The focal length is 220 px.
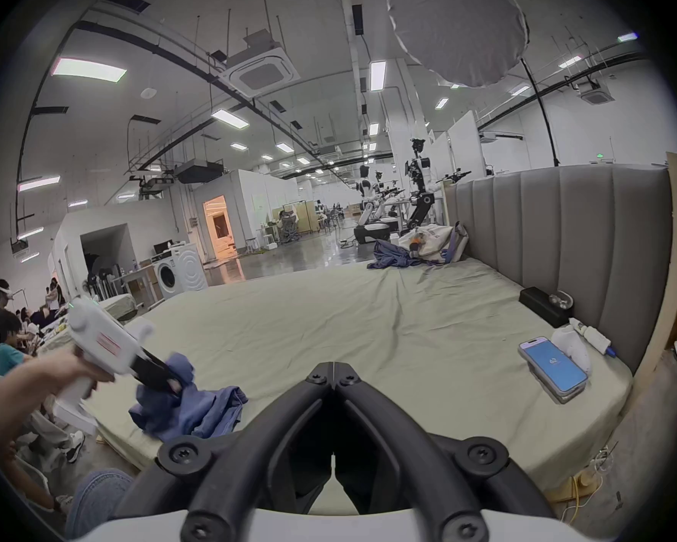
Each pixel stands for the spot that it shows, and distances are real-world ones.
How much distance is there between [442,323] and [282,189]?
309.62 inches

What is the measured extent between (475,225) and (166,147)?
22.220ft

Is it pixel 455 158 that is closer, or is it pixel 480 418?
pixel 480 418

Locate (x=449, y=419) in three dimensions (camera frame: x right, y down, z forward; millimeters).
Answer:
(167, 219, 247)

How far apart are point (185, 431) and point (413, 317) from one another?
22.20 inches

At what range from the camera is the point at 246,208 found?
6621 mm

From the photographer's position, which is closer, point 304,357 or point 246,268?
point 304,357

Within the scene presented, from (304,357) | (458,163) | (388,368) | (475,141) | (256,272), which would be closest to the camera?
(388,368)

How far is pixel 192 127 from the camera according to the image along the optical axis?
4171 mm

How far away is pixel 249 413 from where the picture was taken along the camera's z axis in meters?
0.32

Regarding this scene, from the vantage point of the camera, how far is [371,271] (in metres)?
1.01

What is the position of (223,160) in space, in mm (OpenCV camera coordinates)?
(-4154, -4060, 6563)

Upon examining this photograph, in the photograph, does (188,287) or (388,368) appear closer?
(388,368)

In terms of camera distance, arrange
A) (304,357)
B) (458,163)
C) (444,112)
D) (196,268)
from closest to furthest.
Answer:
1. (304,357)
2. (458,163)
3. (196,268)
4. (444,112)

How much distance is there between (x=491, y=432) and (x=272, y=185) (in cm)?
823.5

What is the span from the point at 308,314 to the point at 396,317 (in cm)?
28.3

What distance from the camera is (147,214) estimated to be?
5.40 meters

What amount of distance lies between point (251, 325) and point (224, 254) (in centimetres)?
747.7

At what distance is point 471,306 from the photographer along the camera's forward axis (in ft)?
1.71

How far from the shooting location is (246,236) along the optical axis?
6.87 meters

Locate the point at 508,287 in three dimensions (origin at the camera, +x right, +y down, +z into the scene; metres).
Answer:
(0.539, 0.049, 0.554)

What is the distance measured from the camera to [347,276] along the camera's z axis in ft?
3.29

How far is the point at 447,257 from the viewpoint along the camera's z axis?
34.67 inches
